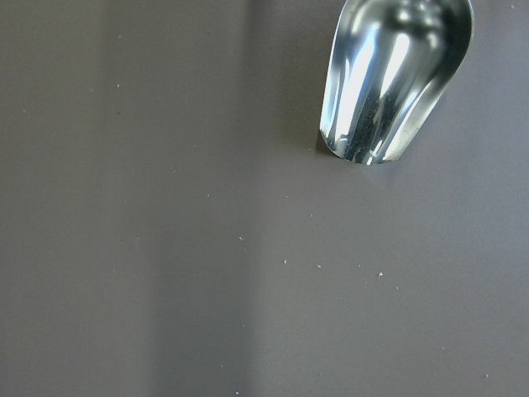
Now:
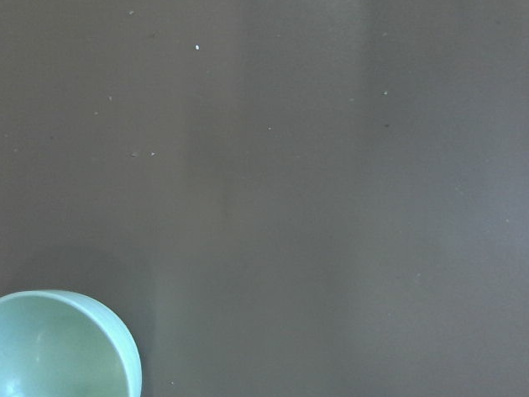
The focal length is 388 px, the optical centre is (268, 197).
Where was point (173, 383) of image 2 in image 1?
out of view
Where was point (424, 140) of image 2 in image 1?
[146, 126]
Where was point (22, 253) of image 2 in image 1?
out of view
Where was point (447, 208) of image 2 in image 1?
[162, 183]
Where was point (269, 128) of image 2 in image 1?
[23, 110]
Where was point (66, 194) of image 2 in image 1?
out of view
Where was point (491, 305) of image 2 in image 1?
[194, 264]
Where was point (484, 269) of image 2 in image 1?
[190, 234]
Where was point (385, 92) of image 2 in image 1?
[117, 85]
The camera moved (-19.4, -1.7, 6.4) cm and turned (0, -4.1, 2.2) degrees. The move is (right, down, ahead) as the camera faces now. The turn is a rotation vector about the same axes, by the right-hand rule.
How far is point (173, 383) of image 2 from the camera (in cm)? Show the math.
In image 1: out of view, so can't triangulate
Estimated depth ≈ 30.5 cm
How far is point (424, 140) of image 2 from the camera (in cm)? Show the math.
In image 1: (146, 126)
Lens distortion: small
Without the rotation = (146, 126) rotated by (0, 4.1, -2.2) degrees = (173, 132)
Disparity in x = 173 - 424 = -251 px
Pixels from centre = 173 - 268 = -95 px
Depth = (focal length × move right - pixels from centre × move ahead) / disparity = (388 × (-19.4) - (-95) × 6.4) / (-251) = (-7527.2 - (-608)) / (-251) = -6919.2 / (-251) = 27.6 cm
